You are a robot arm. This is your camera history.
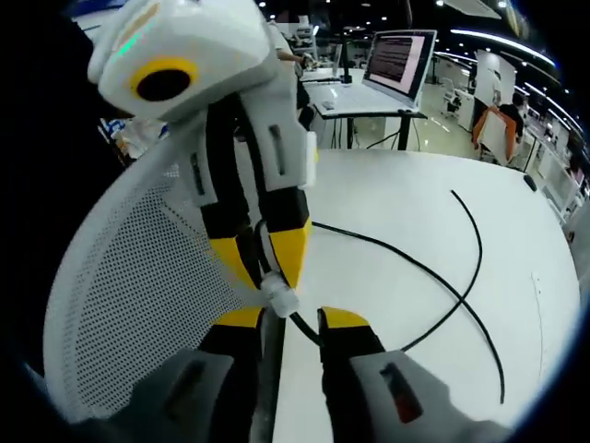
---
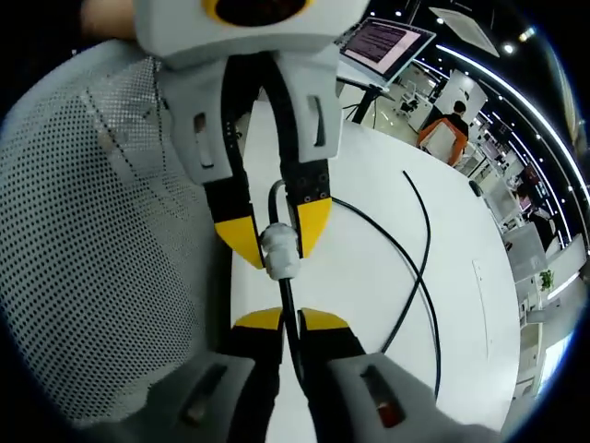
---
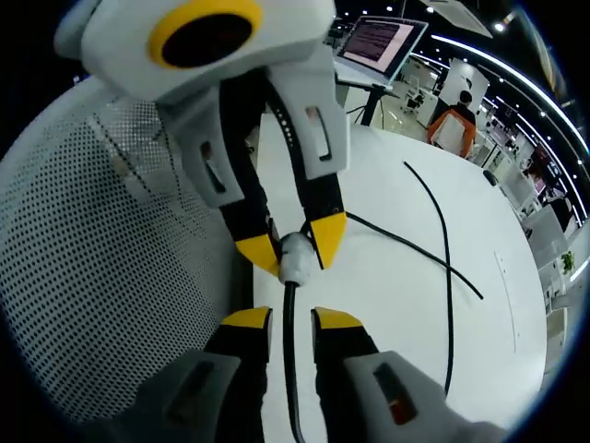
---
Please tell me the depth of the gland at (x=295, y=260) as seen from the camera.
about 0.104 m
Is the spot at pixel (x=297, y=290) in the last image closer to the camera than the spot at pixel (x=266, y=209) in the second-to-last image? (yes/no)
yes
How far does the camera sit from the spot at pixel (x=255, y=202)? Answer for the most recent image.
about 0.096 m
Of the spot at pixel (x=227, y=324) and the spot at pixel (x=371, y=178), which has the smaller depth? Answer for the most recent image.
the spot at pixel (x=227, y=324)
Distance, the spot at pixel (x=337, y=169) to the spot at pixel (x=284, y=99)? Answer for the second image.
about 0.288 m
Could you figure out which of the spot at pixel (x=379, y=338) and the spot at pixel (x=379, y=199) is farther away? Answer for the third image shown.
the spot at pixel (x=379, y=199)
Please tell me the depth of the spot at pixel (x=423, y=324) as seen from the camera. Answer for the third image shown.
about 0.195 m
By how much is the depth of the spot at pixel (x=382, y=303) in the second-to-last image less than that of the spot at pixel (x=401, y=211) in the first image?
0.115 m
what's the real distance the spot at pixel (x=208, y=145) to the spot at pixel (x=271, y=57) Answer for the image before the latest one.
about 0.048 m
